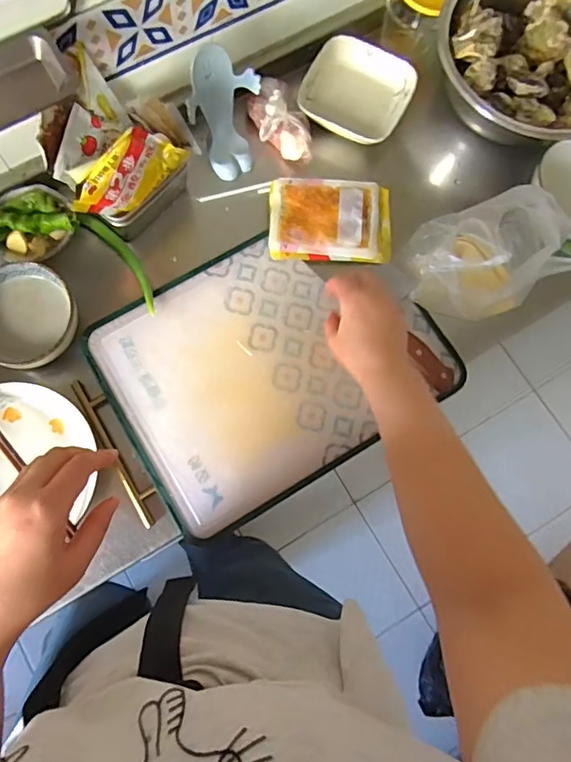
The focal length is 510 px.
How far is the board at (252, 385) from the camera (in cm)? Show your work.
Edges: (148, 474), (424, 309)
Physical size ≈ 40.0 cm
Size in the image = √((424 - 148)² + (474 - 309)²) = 322 px
Depth = focal length × physical size / size in the image = 510 × 40.0 / 322 = 63.4 cm
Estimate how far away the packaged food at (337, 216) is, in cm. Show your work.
Edges: (269, 218), (390, 223)
Physical size ≈ 15.8 cm
Size in the image = √((390 - 269)² + (223 - 218)²) = 121 px
Depth = focal length × physical size / size in the image = 510 × 15.8 / 121 = 66.6 cm
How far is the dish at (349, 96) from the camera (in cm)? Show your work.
Edges: (309, 67), (403, 114)
Physical size ≈ 14.8 cm
Size in the image = √((403 - 309)² + (114 - 67)²) = 105 px
Depth = focal length × physical size / size in the image = 510 × 14.8 / 105 = 71.9 cm
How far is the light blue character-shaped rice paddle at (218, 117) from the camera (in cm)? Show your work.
Edges: (228, 54), (215, 173)
Physical size ≈ 15.3 cm
Size in the image = √((228 - 215)² + (173 - 54)²) = 120 px
Depth = focal length × physical size / size in the image = 510 × 15.3 / 120 = 65.0 cm
